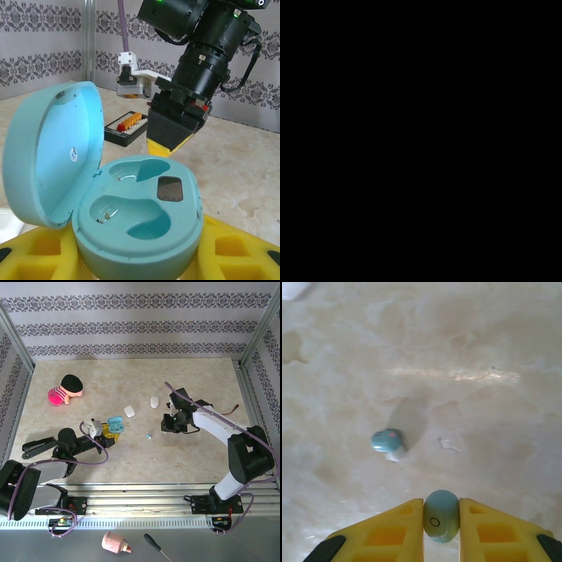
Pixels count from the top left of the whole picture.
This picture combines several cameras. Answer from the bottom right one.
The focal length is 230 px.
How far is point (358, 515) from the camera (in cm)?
21.1
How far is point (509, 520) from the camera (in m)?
0.072
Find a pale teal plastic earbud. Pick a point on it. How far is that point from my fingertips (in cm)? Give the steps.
Where the fingertips would meet: at (440, 511), depth ≈ 9.3 cm
Pale teal plastic earbud: at (440, 512), depth ≈ 8.4 cm
Ahead = object depth − fingertip depth = 8.4 − 9.3 = -0.9 cm
Right of the fingertips ≈ 0.0 cm
Down from the fingertips ≈ -0.3 cm
Distance = √(ahead² + right² + down²) = √((-0.9)² + 0.0² + (-0.3)²) = 0.9 cm
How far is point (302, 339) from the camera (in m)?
0.187
